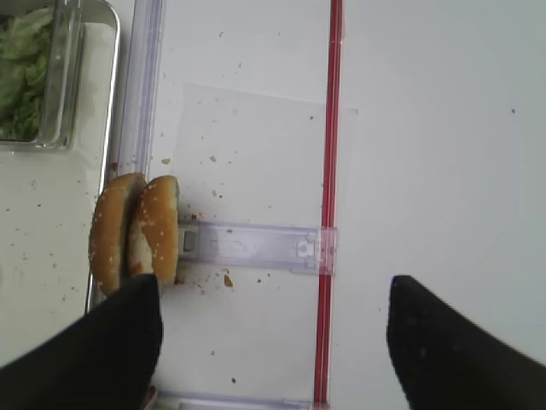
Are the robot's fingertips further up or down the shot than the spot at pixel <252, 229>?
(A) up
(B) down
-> (B) down
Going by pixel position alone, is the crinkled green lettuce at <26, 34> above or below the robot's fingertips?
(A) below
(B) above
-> (B) above
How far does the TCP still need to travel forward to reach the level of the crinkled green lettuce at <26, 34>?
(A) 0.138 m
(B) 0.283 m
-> (B) 0.283 m
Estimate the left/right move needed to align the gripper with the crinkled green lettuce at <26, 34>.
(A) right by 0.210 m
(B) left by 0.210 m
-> (B) left by 0.210 m
